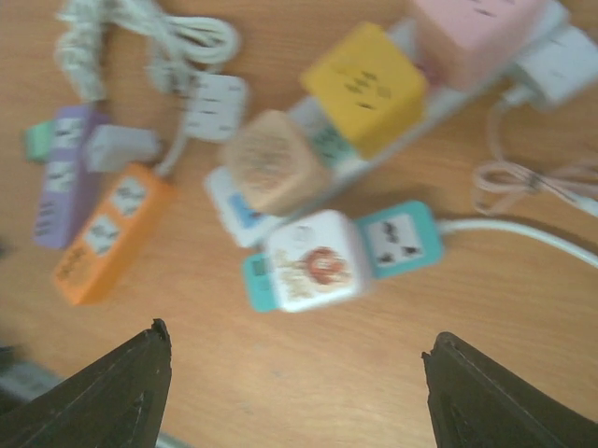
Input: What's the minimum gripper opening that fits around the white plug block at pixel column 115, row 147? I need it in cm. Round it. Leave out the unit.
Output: 4
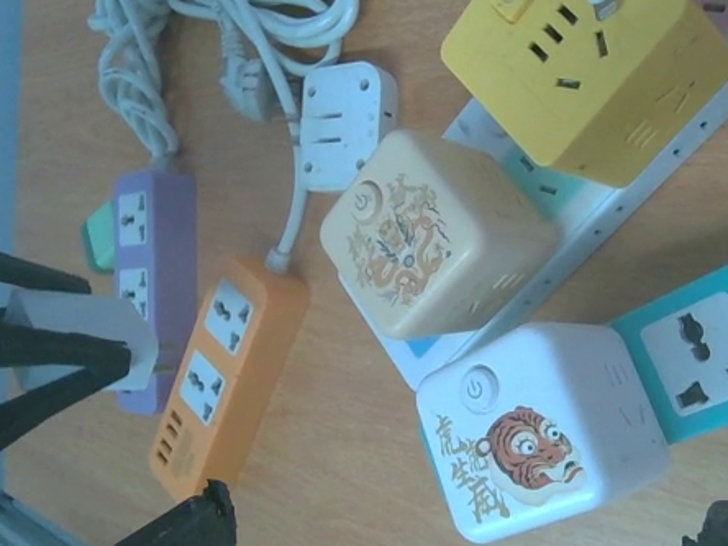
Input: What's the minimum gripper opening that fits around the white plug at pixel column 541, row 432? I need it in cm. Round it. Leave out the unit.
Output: 7
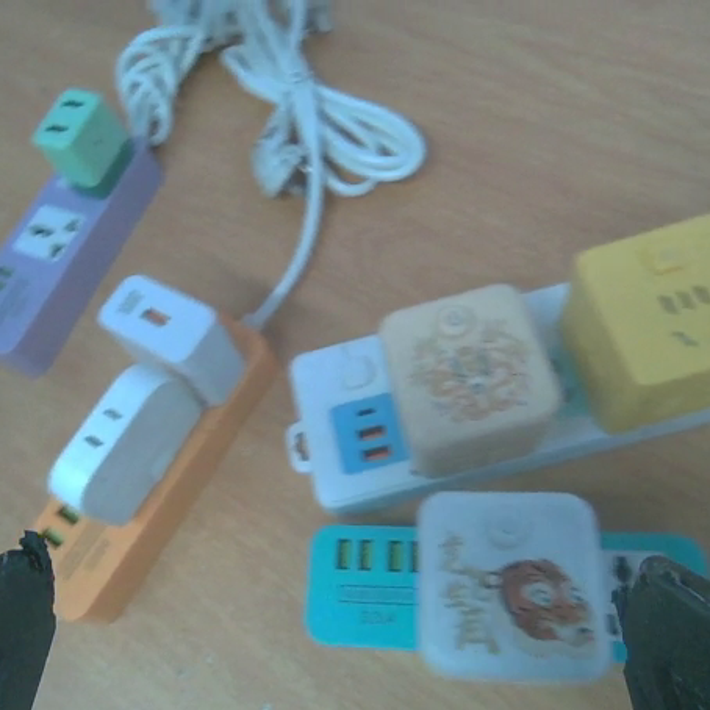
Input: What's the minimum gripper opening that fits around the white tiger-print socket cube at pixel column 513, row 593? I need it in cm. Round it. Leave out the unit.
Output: 6
